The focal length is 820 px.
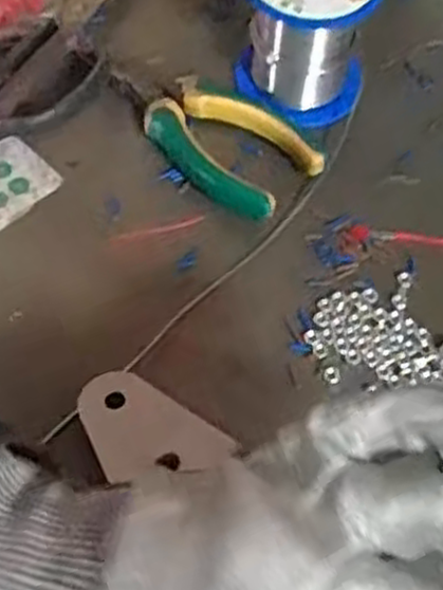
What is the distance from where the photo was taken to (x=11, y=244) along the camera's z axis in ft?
1.245

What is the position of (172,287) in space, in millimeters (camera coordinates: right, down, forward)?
(-21, -3, 368)

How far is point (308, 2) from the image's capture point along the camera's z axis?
14.85 inches

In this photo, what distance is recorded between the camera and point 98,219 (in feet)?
1.259

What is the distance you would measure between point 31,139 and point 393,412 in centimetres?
25.0

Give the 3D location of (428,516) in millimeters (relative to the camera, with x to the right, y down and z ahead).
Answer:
(50, 53, 189)

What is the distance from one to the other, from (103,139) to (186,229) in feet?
0.211

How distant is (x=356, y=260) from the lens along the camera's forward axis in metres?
0.377

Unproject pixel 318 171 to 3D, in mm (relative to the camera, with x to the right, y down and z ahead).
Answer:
(45, -56, 391)

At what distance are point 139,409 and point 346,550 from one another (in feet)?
0.500

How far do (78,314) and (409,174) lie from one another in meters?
0.174

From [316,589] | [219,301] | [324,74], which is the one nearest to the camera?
[316,589]

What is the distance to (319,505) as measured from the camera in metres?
0.195

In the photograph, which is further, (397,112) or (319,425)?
(397,112)

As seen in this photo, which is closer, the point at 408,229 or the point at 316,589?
the point at 316,589

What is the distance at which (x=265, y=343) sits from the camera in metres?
0.353

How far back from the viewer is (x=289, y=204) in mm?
390

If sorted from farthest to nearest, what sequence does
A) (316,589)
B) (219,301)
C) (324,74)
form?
(324,74) → (219,301) → (316,589)

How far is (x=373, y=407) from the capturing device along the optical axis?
0.209 metres

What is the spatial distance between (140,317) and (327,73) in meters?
0.151

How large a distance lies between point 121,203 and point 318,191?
9.2 centimetres

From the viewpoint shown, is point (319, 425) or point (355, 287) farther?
point (355, 287)

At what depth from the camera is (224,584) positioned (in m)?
0.173
